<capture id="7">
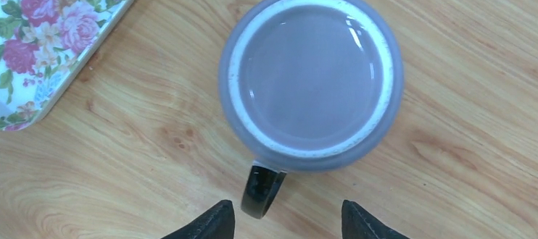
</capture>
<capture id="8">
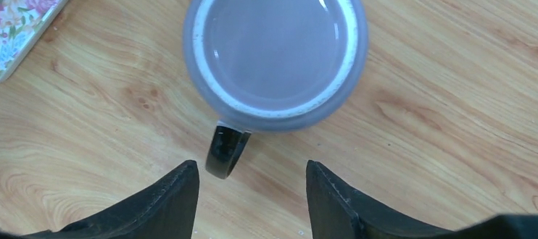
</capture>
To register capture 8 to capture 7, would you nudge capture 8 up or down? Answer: down
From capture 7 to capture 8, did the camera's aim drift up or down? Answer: down
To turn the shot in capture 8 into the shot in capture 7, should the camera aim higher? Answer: yes
